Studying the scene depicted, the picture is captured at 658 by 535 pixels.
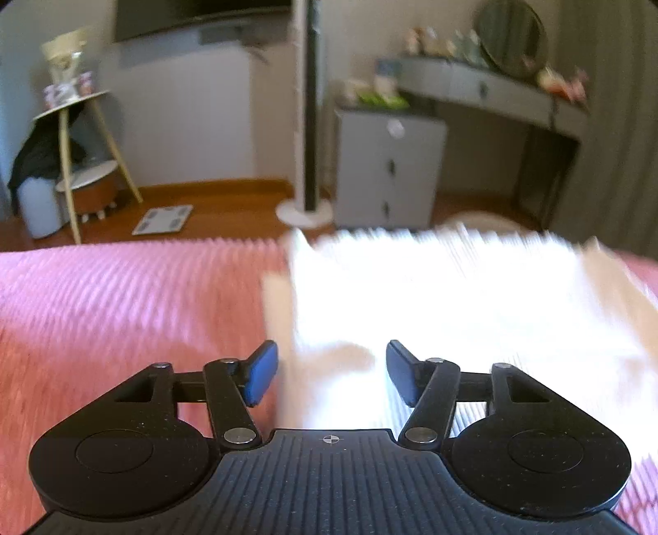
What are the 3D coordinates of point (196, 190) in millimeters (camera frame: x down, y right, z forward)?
(-468, -763, 1578)

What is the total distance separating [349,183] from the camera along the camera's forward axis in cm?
114.5

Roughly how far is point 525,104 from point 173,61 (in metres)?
1.637

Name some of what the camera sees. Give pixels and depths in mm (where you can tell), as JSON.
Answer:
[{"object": "side stand", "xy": [65, 144]}, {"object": "white knitted garment", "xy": [452, 296], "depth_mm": 227}, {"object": "tall tower fan", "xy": [310, 107], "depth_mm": 1105}, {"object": "pink ribbed bedspread", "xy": [123, 305], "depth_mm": 209}]

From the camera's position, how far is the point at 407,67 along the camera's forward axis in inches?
40.71

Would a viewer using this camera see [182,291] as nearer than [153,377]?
No

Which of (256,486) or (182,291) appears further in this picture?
(182,291)

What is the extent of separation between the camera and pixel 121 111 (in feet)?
4.005

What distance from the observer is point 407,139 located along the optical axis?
40.65 inches

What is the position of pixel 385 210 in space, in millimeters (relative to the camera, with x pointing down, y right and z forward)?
(-253, 215, 1225)

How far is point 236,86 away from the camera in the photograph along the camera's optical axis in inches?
49.88

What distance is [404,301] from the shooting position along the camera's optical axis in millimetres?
210

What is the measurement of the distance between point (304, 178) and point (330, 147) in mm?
177

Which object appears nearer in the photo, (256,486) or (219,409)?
(256,486)

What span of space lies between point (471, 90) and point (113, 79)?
68.65 inches

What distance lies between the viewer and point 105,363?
164 mm

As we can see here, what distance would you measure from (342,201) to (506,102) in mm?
792

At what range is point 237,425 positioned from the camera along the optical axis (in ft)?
0.215
